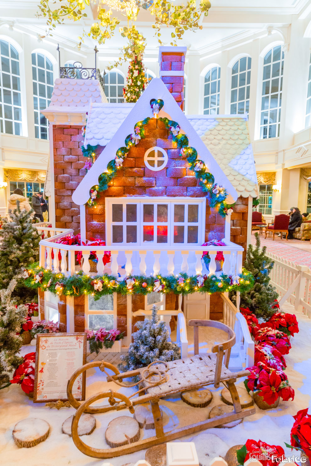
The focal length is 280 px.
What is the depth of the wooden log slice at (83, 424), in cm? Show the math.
Edges: (61, 427), (95, 422)
Actual size ≈ 33.9 cm
Size in the image = √((95 - 61)² + (427 - 422)²) = 34 px
Depth = focal length · actual size / size in the image = 280 · 33.9 / 34 = 279.2 cm
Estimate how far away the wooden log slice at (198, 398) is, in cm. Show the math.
Edges: (182, 399), (212, 395)
Actual size ≈ 35.0 cm
Size in the image = √((212 - 182)² + (399 - 395)²) = 30 px
Depth = focal length · actual size / size in the image = 280 · 35.0 / 30 = 326.7 cm
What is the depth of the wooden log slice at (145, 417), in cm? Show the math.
Edges: (141, 405), (141, 428)
Actual size ≈ 23.8 cm
Size in the image = 428 - 405 = 23 px
Depth = focal length · actual size / size in the image = 280 · 23.8 / 23 = 289.7 cm
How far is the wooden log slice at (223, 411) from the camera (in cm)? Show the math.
Edges: (208, 414), (242, 420)
Actual size ≈ 36.0 cm
Size in the image = √((242 - 208)² + (420 - 414)²) = 35 px
Depth = focal length · actual size / size in the image = 280 · 36.0 / 35 = 288.0 cm
